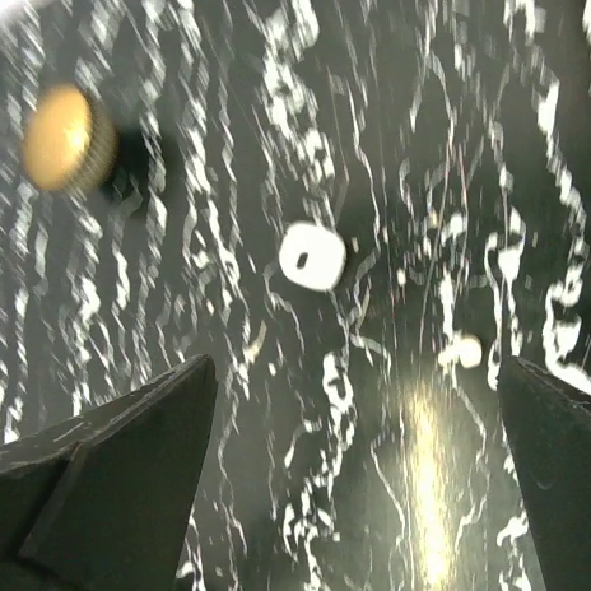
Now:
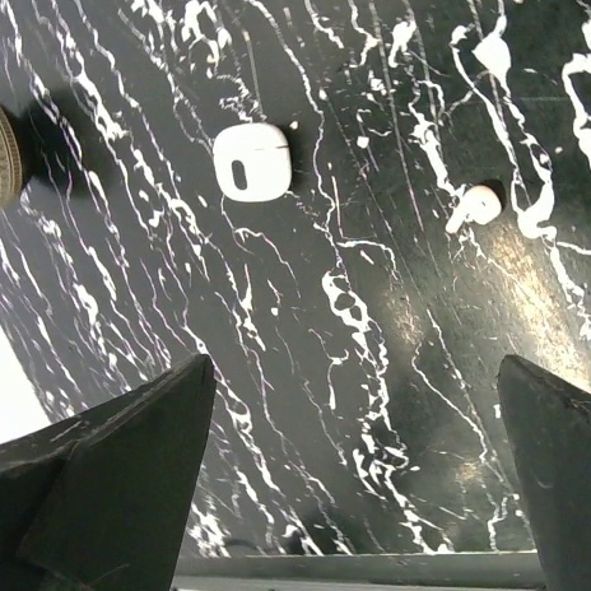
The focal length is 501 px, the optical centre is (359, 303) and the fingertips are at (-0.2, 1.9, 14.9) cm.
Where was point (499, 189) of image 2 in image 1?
[484, 347]
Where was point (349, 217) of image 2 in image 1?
[369, 324]
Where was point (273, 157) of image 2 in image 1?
[330, 261]
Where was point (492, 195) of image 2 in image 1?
[478, 350]
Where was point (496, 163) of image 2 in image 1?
[487, 330]
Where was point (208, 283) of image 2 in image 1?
[223, 327]
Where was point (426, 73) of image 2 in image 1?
[462, 257]
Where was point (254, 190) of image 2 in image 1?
[302, 276]
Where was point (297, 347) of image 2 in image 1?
[278, 404]
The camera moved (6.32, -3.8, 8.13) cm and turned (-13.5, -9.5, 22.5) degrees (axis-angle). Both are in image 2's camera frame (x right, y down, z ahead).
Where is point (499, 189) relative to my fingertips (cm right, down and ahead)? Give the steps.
In image 1: (484, 347)
Lens distortion: small
Without the rotation = (484, 347) rotated by (13.5, 9.5, -22.5) degrees = (563, 157)
Disparity in x = 563 − 499 = 64 px
Pixels from centre = 563 − 359 = 204 px
Depth = (focal length × move right − pixels from centre × move ahead) / disparity = (501 × 6.32 − 204 × 8.13) / 64 = (3166.32 − 1658.52) / 64 = 1507.8 / 64 = 23.6 cm
Right of the camera = (x − centre x) × depth / focal length = (499 − 359) × 23.6 / 501 = 6.6 cm
Down from the camera = (y − centre y) × depth / focal length = (189 − 303) × 23.6 / 501 = -5.4 cm
Offset = (right, down, depth) − fingertips = (6.6, -5.4, 23.6) − (-0.2, 1.9, 14.9) = (6.8, -7.3, 8.7) cm
Between the fingers? no
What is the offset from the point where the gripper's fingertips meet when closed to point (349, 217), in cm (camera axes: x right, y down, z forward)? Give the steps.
In image 1: (369, 324)
Lens distortion: small
Without the rotation = (369, 324) rotated by (13.5, 9.5, -22.5) degrees = (436, 184)
Disparity in x = 436 − 349 = 87 px
Pixels from centre = 436 − 359 = 77 px
Depth = (focal length × move right − pixels from centre × move ahead) / disparity = (501 × 6.32 − 77 × 8.13) / 87 = (3166.32 − 626.01) / 87 = 2540.31 / 87 = 29.2 cm
Right of the camera = (x − centre x) × depth / focal length = (349 − 359) × 29.2 / 501 = -0.6 cm
Down from the camera = (y − centre y) × depth / focal length = (217 − 303) × 29.2 / 501 = -5.0 cm
Offset = (right, down, depth) − fingertips = (-0.6, -5.0, 29.2) − (-0.2, 1.9, 14.9) = (-0.4, -6.9, 14.3) cm
Between the fingers? no
